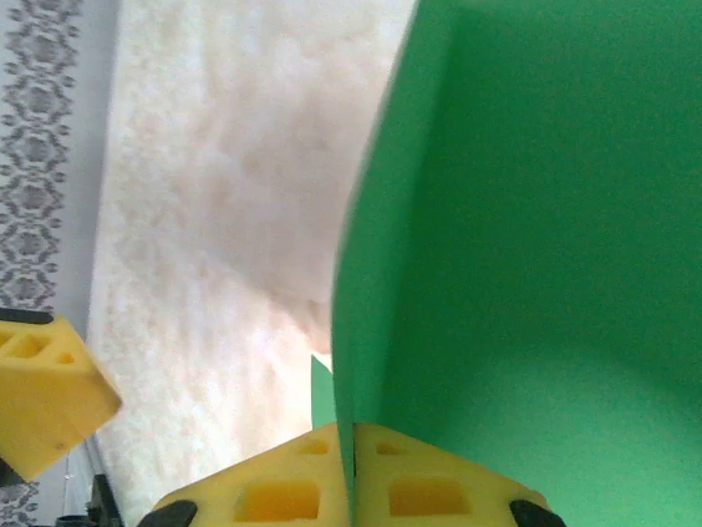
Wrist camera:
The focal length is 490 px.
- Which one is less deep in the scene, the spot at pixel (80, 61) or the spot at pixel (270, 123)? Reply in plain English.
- The closer one is the spot at pixel (270, 123).
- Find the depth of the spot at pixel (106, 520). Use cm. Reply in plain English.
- Close to 46.2 cm.
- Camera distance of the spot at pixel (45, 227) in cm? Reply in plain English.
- 62.1 cm or so.
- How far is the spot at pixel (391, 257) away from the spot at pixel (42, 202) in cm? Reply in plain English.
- approx 61.9 cm
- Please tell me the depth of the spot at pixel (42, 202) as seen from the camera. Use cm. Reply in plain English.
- Maybe 61.5 cm.
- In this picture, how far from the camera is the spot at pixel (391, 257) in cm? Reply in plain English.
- Close to 15.2 cm.
